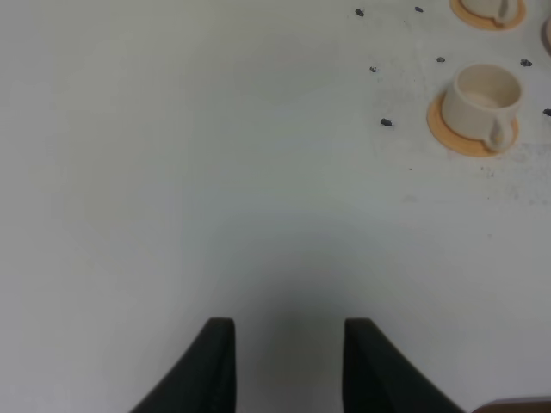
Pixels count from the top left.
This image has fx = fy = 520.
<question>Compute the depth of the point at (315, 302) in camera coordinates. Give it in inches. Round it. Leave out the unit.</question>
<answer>11</answer>
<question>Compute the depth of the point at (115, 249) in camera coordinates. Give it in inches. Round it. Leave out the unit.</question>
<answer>11</answer>
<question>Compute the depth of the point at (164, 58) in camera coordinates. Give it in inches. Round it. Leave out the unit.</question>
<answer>15</answer>
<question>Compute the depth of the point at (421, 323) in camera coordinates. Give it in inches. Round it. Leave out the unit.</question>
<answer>10</answer>
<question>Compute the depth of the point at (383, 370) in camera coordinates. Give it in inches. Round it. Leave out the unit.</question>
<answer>4</answer>
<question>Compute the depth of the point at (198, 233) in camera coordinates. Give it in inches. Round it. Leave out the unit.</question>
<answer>11</answer>
